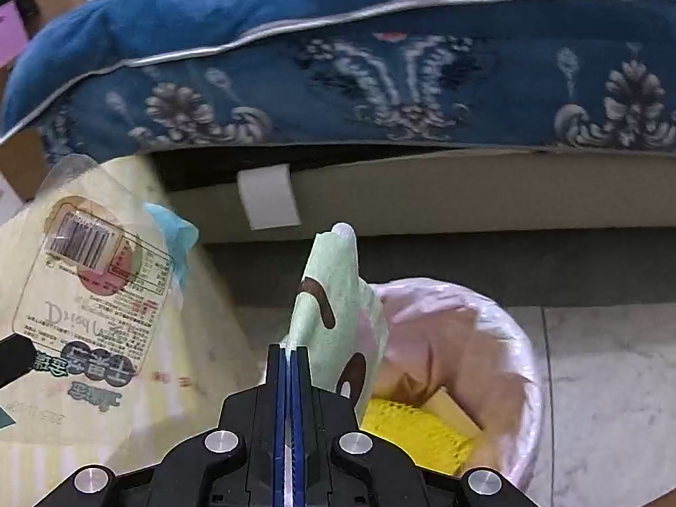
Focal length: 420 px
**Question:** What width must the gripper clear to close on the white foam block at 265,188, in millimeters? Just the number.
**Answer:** 82

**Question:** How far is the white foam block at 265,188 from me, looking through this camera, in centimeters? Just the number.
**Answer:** 62.1

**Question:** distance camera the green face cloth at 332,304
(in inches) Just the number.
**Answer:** 6.0

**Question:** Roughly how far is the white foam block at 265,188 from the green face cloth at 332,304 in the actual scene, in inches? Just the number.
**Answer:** 19.2

